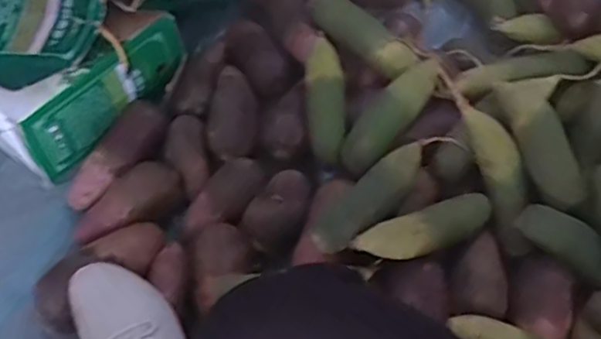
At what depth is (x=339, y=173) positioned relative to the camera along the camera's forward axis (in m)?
0.801

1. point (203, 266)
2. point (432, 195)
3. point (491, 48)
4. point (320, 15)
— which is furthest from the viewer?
point (491, 48)

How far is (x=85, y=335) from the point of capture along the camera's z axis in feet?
2.041

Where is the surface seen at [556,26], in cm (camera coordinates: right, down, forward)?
(39.5, -22.0, 91.9)

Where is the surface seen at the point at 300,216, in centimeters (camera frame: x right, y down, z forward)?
(-0.1, 6.1, 77.8)

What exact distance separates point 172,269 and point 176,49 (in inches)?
13.11

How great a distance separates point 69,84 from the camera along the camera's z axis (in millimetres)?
745

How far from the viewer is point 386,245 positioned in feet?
2.282

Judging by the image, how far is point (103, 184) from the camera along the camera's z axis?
0.793m

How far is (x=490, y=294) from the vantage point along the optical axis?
2.344ft

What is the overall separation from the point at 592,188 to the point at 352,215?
0.932 ft

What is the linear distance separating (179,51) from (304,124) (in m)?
0.223

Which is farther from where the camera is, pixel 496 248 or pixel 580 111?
pixel 580 111

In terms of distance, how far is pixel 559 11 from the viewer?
2.968 ft

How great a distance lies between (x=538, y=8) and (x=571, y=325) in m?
0.520

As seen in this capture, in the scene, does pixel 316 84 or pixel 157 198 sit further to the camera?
pixel 316 84

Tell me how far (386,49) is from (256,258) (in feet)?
1.147

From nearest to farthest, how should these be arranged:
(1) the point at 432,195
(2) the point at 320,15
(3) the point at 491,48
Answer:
(1) the point at 432,195, (2) the point at 320,15, (3) the point at 491,48

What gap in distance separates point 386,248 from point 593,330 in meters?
0.257

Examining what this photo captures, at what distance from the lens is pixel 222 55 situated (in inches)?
36.26

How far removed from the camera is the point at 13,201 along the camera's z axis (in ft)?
2.691

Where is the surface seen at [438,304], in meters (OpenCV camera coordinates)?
(0.165, 0.161, 0.711)

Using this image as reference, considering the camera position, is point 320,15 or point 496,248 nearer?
point 496,248
